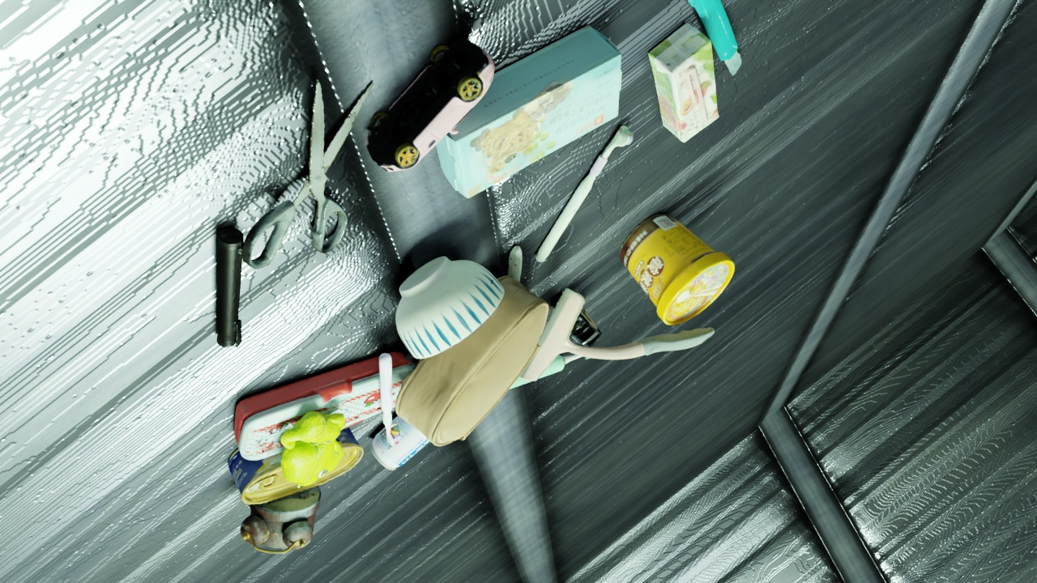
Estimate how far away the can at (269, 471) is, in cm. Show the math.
Opposite edges: (232, 477), (363, 451)
Physical size ≈ 15.5 cm
Size in the image = √((363 − 232)² + (477 − 451)²) = 134 px
Focal length ≈ 740 px
Distance from the camera = focal length × physical size / size in the image = 740 × 15.5 / 134 = 85.6 cm
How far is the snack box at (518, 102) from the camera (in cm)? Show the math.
Opposite edges: (439, 161), (621, 57)
Physical size ≈ 18.4 cm
Size in the image = √((621 − 439)² + (161 − 57)²) = 210 px
Distance from the camera = focal length × physical size / size in the image = 740 × 18.4 / 210 = 64.8 cm
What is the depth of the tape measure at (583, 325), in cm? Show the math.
Opposite edges: (577, 315), (597, 340)
Physical size ≈ 4.3 cm
Size in the image = √((597 − 577)² + (340 − 315)²) = 32 px
Distance from the camera = focal length × physical size / size in the image = 740 × 4.3 / 32 = 99.4 cm
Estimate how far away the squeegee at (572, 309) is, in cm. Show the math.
Opposite edges: (521, 372), (714, 331)
Physical size ≈ 25.7 cm
Size in the image = √((714 − 521)² + (372 − 331)²) = 197 px
Distance from the camera = focal length × physical size / size in the image = 740 × 25.7 / 197 = 96.5 cm
